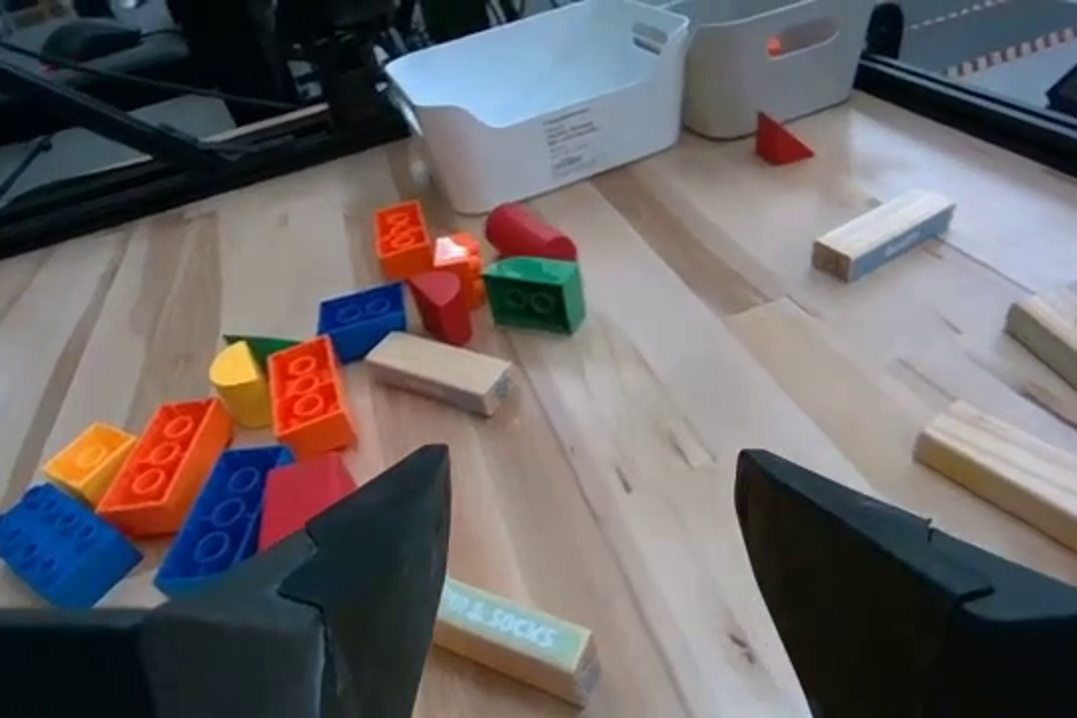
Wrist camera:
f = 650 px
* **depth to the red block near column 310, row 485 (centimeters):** 24.7
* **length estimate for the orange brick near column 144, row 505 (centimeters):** 6.9
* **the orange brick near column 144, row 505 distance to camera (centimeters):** 26.3
